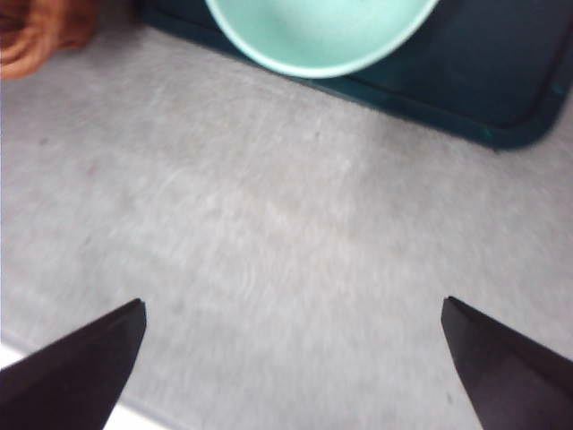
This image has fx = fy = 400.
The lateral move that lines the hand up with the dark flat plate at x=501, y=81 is 4.5 inches right.
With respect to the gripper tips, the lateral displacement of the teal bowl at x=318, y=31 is 0.5 inches right.
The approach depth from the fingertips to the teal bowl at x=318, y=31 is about 6.1 inches.
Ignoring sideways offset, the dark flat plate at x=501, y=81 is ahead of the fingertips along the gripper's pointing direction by 5.1 inches.
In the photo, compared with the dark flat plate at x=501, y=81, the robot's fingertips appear lower.
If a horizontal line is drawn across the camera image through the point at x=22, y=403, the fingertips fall above it.
